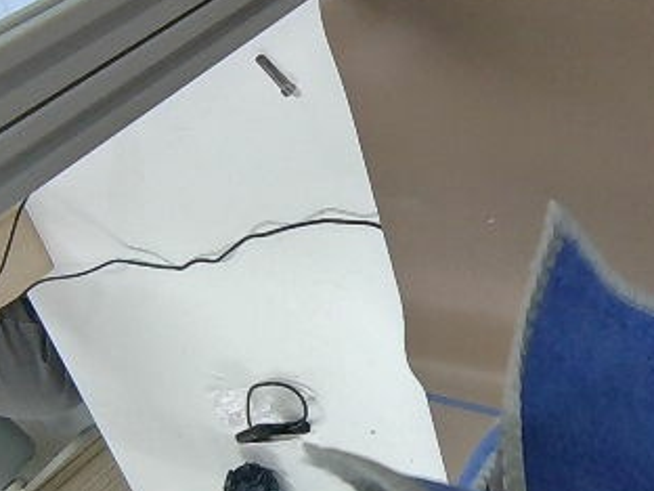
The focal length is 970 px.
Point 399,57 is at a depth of 23.9 inches.
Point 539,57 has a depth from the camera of 21.6 inches.
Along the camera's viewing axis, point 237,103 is 34.6 inches out.
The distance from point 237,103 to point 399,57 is 11.8 inches.
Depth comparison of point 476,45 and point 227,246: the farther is point 227,246.
